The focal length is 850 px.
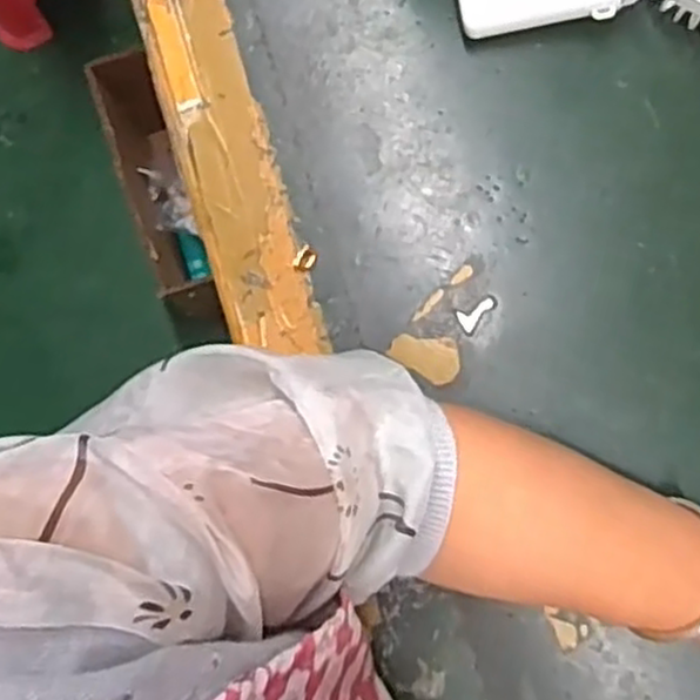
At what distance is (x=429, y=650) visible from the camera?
1.357 feet

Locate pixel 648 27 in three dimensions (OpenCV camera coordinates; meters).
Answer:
(0.159, -0.169, 0.416)

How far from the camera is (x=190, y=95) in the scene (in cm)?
43.7

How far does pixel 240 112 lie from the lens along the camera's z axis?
43.3 centimetres

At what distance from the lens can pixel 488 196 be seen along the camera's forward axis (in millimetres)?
421

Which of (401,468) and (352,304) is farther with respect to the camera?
(352,304)

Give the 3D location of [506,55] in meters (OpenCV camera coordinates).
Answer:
(0.083, -0.155, 0.425)

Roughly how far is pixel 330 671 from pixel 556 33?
0.315 m

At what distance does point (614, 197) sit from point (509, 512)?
6.37 inches

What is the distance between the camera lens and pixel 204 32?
1.443 feet

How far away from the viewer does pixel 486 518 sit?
1.202ft

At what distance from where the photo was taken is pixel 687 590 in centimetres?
35.9

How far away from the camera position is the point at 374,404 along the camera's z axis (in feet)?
1.096

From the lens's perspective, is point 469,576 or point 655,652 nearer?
point 469,576

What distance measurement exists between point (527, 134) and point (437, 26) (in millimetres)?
77

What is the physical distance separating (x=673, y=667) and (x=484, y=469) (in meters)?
0.131

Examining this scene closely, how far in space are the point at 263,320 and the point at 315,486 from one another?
13.4 cm

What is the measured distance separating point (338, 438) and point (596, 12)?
0.816ft

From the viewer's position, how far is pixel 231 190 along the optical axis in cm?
43.1

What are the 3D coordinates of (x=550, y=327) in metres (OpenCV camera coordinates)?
(0.099, -0.012, 0.414)

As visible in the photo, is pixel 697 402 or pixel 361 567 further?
pixel 697 402
